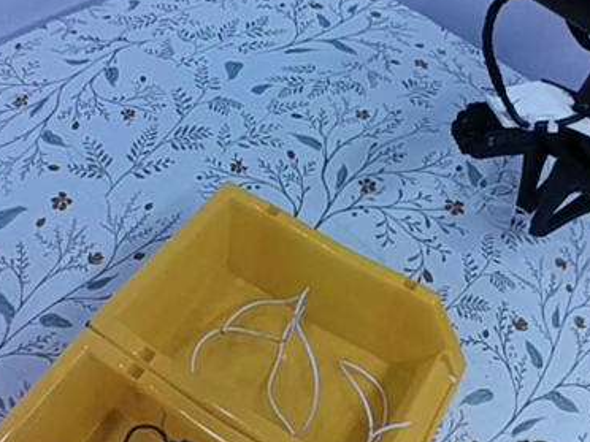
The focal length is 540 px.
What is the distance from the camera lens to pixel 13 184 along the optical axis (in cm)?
38.7

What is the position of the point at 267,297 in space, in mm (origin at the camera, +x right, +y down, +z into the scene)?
(-19, 50, 358)

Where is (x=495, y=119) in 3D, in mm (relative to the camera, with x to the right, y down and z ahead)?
(124, -63, 316)

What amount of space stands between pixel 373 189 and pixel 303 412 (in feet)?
0.653

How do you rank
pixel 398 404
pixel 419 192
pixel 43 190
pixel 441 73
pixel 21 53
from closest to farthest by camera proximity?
pixel 398 404 → pixel 43 190 → pixel 419 192 → pixel 21 53 → pixel 441 73

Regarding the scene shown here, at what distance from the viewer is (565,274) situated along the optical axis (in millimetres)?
407

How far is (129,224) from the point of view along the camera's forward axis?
1.253ft

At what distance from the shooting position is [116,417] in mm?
291

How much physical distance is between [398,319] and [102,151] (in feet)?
0.890

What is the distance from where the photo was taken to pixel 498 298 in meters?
0.386

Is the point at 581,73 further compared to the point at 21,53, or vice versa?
the point at 581,73

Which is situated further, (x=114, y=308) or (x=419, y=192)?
(x=419, y=192)

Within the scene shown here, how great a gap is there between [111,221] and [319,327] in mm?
167

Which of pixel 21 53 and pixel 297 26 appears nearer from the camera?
pixel 21 53

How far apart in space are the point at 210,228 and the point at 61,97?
0.250 metres

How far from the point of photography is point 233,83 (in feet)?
1.630

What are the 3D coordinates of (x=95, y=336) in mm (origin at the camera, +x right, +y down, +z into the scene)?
(-96, 55, 244)

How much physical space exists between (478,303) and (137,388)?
0.254 m

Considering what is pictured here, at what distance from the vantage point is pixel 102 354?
23.9cm

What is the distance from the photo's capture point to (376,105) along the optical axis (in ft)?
1.670

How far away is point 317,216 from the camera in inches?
16.21

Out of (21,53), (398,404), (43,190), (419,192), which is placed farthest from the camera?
(21,53)

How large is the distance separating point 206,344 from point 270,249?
0.073m
